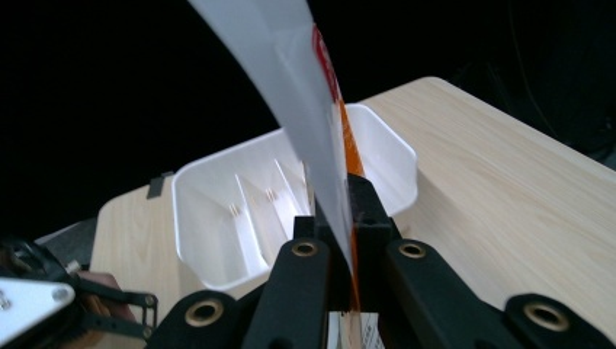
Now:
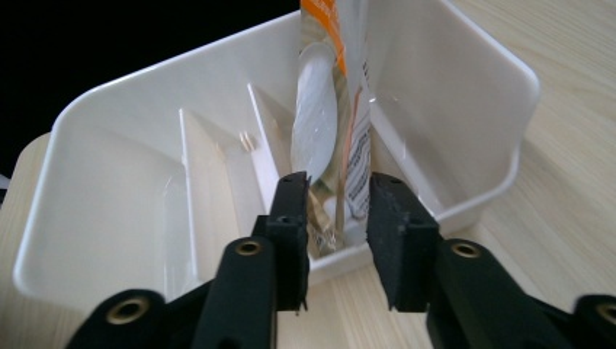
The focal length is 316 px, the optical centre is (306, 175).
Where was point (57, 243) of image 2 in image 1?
[187, 240]
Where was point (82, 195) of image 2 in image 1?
[189, 220]
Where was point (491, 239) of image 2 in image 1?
[416, 237]
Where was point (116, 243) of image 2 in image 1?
[204, 249]
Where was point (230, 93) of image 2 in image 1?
[263, 165]
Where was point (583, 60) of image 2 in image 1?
[463, 141]
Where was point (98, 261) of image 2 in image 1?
[200, 254]
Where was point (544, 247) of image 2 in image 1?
[442, 239]
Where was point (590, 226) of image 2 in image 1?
[465, 226]
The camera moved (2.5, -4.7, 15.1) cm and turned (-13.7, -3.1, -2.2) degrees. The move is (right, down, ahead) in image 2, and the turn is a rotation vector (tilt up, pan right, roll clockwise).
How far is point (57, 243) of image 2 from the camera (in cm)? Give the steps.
Match in image 1: (187, 240)
Lens distortion: small
Without the rotation = (187, 240) rotated by (13.7, 3.1, 2.2) degrees = (207, 159)
Disparity in x = 207 - 57 = 150 px
Pixels from centre = 207 - 306 = -99 px
Depth = (focal length * move right - pixels from centre * move ahead) / disparity = (316 * 2.5 - (-99) * 15.1) / 150 = (790 - (-1494.9)) / 150 = 2284.9 / 150 = 15.2 cm
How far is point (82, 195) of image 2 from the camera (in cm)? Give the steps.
Match in image 1: (189, 220)
Lens distortion: small
Without the rotation = (189, 220) rotated by (13.7, 3.1, 2.2) degrees = (208, 140)
Disparity in x = 208 - 82 = 126 px
Pixels from centre = 208 - 306 = -98 px
Depth = (focal length * move right - pixels from centre * move ahead) / disparity = (316 * 2.5 - (-98) * 15.1) / 126 = (790 - (-1479.8)) / 126 = 2269.8 / 126 = 18.0 cm
